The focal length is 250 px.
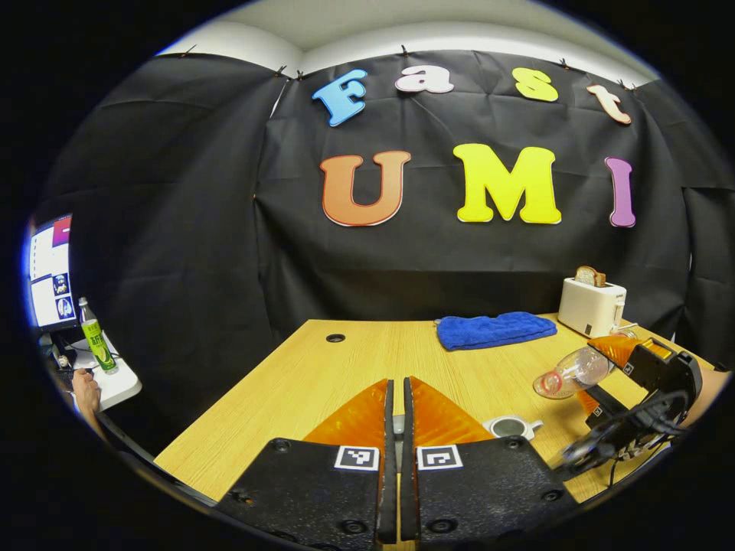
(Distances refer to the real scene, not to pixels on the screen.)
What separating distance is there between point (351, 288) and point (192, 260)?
1.719 feet

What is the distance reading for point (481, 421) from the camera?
276 mm

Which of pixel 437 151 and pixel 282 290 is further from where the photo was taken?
pixel 282 290

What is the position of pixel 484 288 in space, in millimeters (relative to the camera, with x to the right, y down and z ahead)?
(341, 42, 658)

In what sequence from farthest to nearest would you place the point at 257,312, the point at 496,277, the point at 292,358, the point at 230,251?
the point at 257,312 → the point at 230,251 → the point at 496,277 → the point at 292,358

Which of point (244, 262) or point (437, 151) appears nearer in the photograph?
point (437, 151)

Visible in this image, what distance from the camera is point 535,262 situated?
1.969 feet

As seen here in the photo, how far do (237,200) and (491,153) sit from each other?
2.808 feet

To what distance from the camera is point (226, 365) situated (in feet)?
2.23

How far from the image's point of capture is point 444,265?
26.64 inches

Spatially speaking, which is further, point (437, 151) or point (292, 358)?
point (437, 151)

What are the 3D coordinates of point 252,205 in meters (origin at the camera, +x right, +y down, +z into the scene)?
(-0.430, -0.289, 0.798)

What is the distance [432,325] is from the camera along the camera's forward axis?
68.9 centimetres

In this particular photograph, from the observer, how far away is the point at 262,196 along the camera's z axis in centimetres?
80.0

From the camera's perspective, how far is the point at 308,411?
0.33m

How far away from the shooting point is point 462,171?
25.40 inches

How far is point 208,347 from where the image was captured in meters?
0.64

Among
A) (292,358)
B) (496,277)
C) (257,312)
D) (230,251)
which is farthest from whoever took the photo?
(257,312)

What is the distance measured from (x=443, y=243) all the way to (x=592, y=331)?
1.682ft

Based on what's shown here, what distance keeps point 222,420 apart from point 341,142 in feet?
3.11

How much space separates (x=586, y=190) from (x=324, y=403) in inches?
38.30

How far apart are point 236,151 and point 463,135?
2.589 feet

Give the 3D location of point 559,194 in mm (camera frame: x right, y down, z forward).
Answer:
(585, -297, 551)
